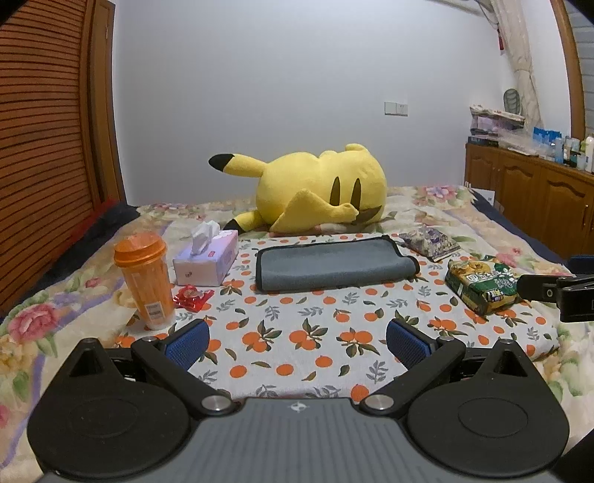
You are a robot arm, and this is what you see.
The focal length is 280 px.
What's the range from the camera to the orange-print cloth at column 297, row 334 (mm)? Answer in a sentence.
The orange-print cloth at column 297, row 334 sits 368 mm from the camera.
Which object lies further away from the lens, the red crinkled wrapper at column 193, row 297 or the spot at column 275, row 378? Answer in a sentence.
Given the red crinkled wrapper at column 193, row 297 and the spot at column 275, row 378, the farther one from the lens is the red crinkled wrapper at column 193, row 297.
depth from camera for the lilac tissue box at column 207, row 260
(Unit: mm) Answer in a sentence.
The lilac tissue box at column 207, row 260 lies at roughly 469 mm from the camera.
